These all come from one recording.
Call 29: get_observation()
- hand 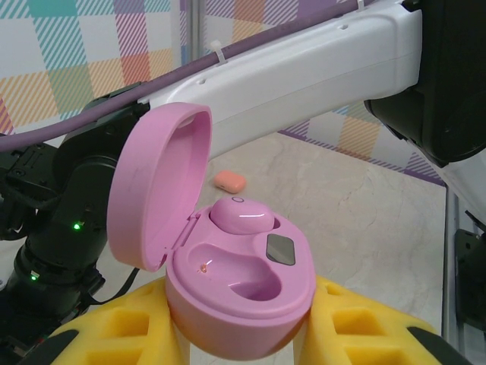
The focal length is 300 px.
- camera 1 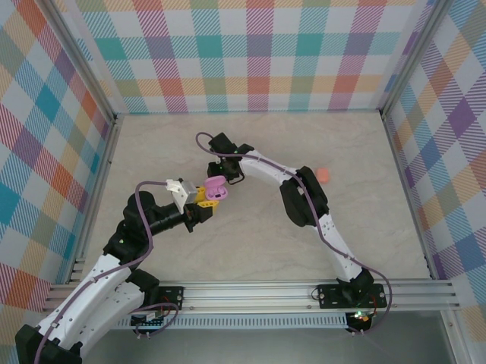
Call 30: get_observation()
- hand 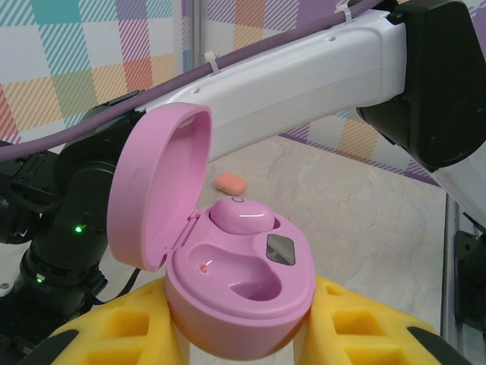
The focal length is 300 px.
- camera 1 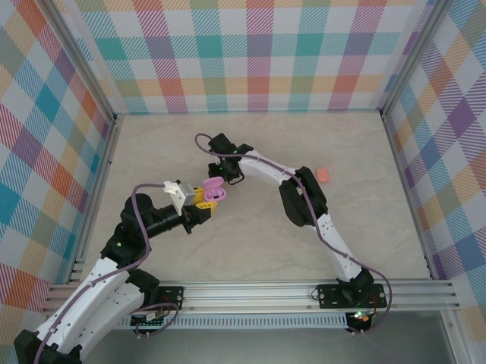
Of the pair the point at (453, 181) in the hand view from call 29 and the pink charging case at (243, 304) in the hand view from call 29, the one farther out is the point at (453, 181) in the hand view from call 29.
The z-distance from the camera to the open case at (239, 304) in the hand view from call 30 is 61 mm.
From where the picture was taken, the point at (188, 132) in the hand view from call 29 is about 96 mm away.
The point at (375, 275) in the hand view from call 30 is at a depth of 432 mm.
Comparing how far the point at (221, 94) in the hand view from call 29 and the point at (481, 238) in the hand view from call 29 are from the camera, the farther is the point at (481, 238) in the hand view from call 29.
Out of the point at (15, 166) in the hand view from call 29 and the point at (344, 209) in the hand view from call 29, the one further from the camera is the point at (344, 209) in the hand view from call 29.
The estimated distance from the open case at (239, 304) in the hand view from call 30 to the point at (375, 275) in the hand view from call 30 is 436 mm.
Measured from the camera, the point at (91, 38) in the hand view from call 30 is 616 mm away.
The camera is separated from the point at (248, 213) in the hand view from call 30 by 93 mm.
